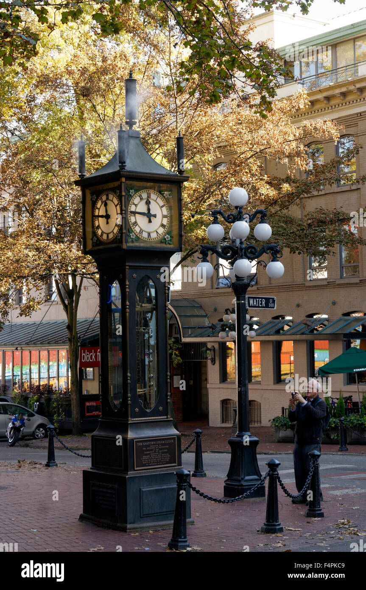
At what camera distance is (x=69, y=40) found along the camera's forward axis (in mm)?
21828

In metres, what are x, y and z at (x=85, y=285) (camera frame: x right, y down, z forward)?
(-4.70, -0.46, 35.44)

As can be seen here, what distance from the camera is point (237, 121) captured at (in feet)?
72.6

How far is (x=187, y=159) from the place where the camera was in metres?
22.0

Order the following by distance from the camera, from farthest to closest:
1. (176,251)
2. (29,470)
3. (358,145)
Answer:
(358,145) > (29,470) > (176,251)

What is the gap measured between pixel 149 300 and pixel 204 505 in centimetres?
355

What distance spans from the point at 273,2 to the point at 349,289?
1573cm

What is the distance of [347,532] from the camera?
884 centimetres

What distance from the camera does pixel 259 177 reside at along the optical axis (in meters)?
22.0

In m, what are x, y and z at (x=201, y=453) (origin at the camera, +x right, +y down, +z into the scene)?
(0.37, 3.25, 14.97)

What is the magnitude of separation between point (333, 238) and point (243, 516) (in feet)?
44.2

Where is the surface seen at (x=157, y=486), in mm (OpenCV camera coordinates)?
(-323, 2386, 9148)

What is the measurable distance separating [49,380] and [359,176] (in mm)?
16297

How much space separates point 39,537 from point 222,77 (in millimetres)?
7171

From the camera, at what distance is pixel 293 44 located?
27375mm

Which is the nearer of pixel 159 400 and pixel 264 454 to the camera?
pixel 159 400

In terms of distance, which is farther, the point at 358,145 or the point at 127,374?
the point at 358,145

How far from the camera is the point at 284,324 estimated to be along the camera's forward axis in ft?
87.1

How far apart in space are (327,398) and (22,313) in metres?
10.1

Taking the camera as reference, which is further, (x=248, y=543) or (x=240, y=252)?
(x=240, y=252)

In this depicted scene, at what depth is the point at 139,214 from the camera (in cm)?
952

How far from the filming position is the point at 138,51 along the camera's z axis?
69.7 feet

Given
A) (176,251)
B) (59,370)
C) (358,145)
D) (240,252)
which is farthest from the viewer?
(59,370)
